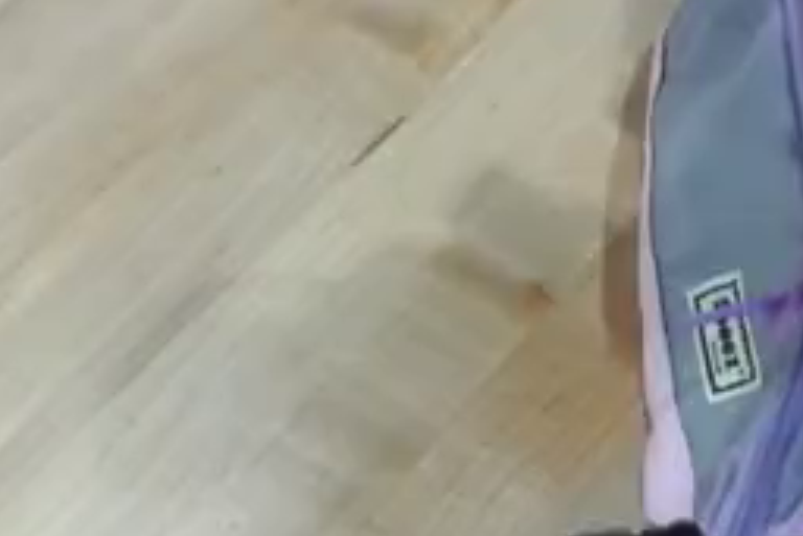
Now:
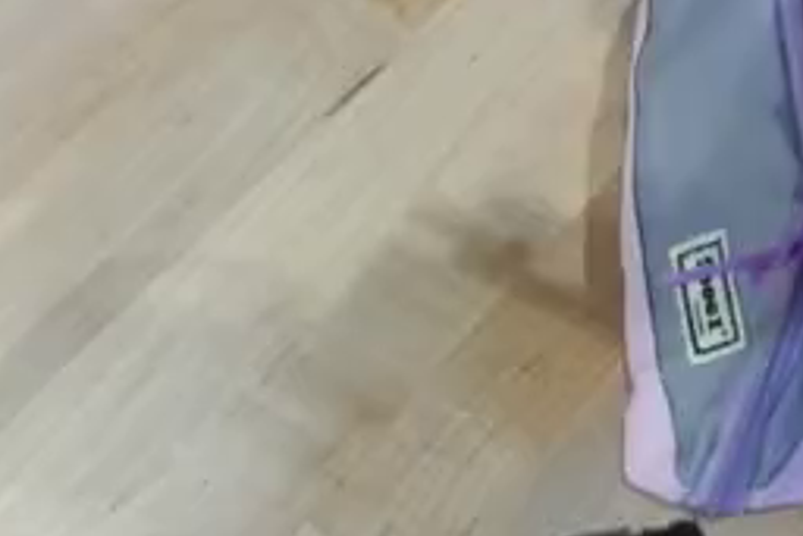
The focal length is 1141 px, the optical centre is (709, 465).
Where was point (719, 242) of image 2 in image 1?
[735, 284]
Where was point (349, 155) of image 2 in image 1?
[374, 203]
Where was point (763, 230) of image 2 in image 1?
[777, 272]
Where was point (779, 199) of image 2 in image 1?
[792, 241]
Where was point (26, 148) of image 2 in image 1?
[63, 202]
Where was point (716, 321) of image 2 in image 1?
[733, 360]
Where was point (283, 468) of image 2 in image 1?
[310, 510]
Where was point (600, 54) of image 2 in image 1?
[617, 101]
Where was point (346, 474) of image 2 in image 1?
[371, 515]
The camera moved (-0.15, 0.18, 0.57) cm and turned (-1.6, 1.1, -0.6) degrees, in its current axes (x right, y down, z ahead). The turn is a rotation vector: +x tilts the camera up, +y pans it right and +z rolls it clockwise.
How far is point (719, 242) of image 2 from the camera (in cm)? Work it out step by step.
Match in image 1: (735, 284)
Lens distortion: small
Without the rotation = (735, 284) rotated by (1.6, -1.1, 0.6) degrees = (715, 251)
Shift in y = 251 − 242 = 9 px, too small to triangulate
Depth ≈ 35.3 cm
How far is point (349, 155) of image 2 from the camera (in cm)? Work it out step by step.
Match in image 1: (374, 203)
Lens distortion: small
Without the rotation = (374, 203) rotated by (1.6, -1.1, 0.6) degrees = (351, 164)
Shift in y = 164 − 155 = 9 px, too small to triangulate
Depth ≈ 40.6 cm
